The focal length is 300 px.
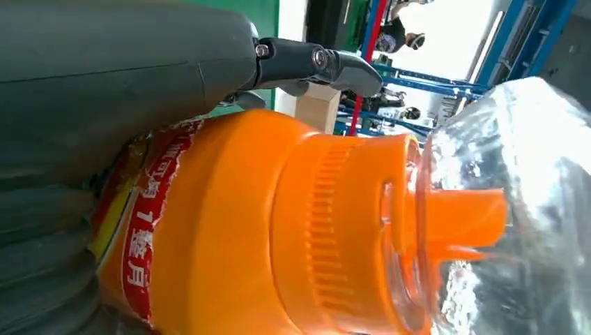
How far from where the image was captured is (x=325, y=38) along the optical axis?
997 mm

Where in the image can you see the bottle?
(279, 230)

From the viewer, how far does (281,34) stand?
800mm
